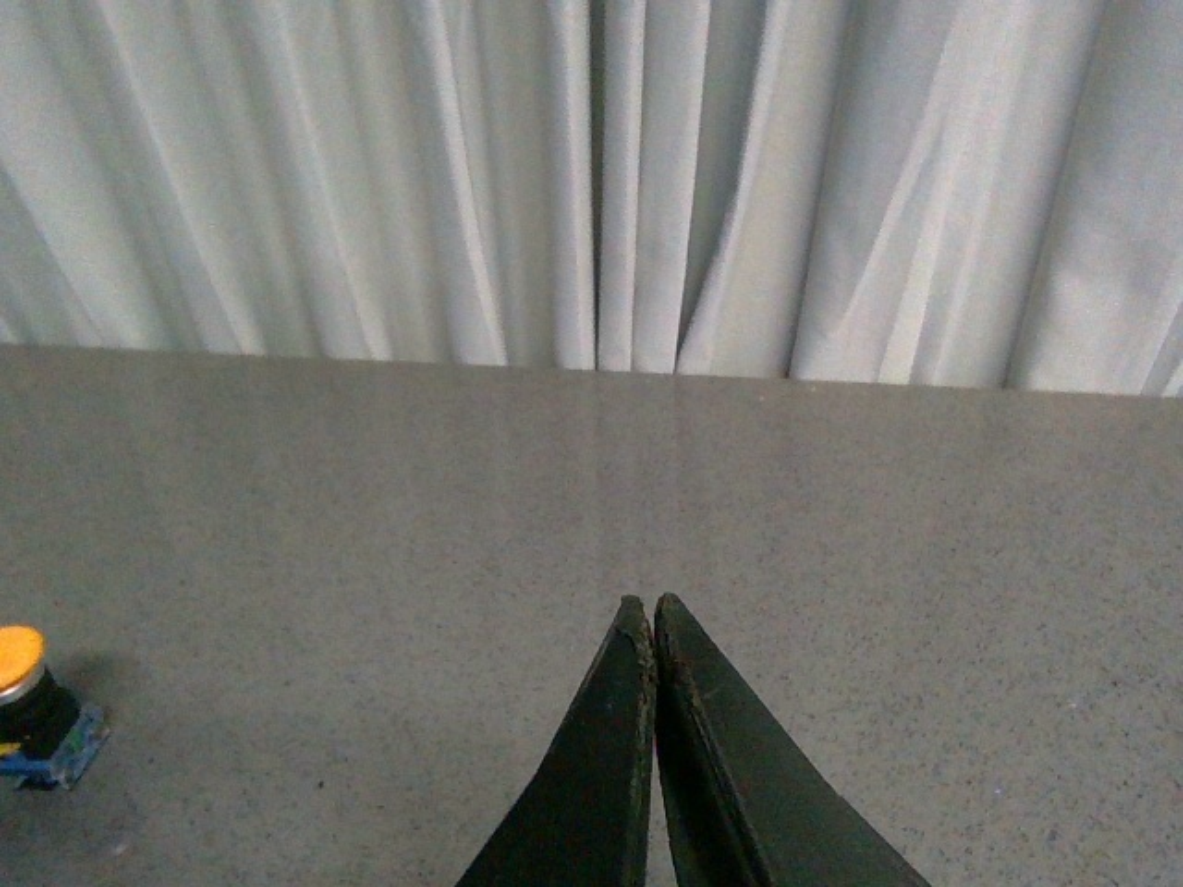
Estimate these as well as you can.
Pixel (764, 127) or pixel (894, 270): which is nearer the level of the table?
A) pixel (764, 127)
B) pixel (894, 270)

B)

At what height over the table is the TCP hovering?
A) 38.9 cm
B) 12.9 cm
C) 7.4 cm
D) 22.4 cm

D)

